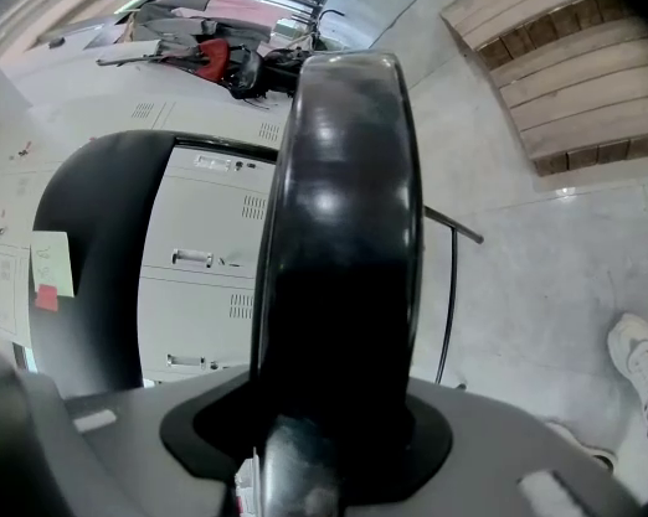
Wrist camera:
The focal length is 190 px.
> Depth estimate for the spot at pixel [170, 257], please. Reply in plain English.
The spot at pixel [170, 257] has a depth from the camera of 0.397 metres.
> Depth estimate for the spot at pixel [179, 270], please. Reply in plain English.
The spot at pixel [179, 270] has a depth from the camera of 0.405 metres.
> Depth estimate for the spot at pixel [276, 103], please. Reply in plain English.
The spot at pixel [276, 103] has a depth from the camera of 1.041 metres.
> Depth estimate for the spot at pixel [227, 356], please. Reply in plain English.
The spot at pixel [227, 356] has a depth from the camera of 0.440 metres.
